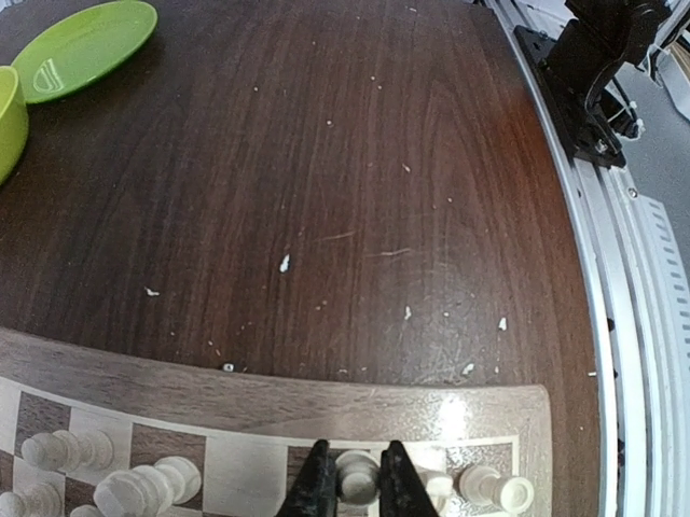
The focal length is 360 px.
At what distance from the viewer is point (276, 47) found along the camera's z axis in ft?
0.809

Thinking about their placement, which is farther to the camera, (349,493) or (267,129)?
(267,129)

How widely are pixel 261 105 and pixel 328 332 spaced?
155 mm

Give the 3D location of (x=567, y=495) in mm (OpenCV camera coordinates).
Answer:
(114, 121, 146)

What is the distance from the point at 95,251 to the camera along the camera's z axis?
161 mm

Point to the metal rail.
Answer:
(604,324)

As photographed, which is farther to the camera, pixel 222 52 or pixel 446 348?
pixel 222 52

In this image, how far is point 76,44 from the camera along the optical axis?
224 mm

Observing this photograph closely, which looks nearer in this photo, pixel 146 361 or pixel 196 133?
pixel 146 361

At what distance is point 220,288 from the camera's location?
0.166 m

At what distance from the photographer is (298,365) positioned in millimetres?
157

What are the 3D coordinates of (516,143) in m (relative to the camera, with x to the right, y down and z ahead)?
(0.119, -0.093, 0.240)

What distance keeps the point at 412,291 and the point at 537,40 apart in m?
0.338

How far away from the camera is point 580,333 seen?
185mm

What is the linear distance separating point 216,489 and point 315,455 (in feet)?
0.196

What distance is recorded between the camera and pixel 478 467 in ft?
0.395

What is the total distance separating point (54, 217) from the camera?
0.165 meters

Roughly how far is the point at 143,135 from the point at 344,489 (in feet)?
0.742
